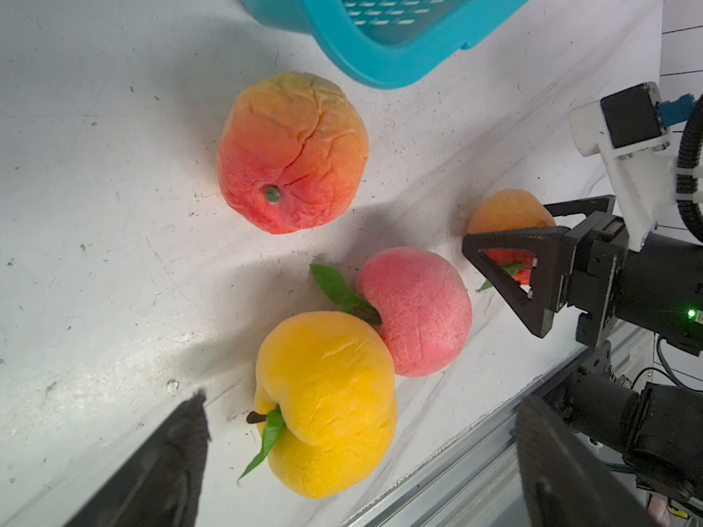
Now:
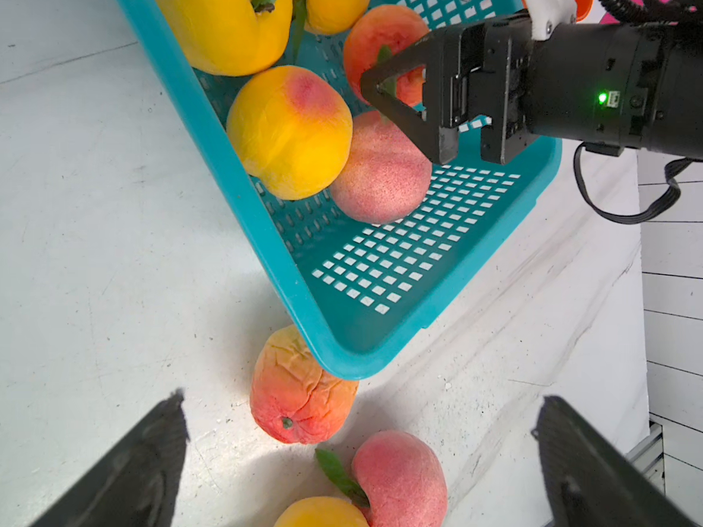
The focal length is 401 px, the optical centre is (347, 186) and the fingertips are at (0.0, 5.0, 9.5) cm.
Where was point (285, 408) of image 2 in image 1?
[267, 165]
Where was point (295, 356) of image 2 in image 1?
[279, 99]
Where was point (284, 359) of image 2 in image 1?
[263, 105]
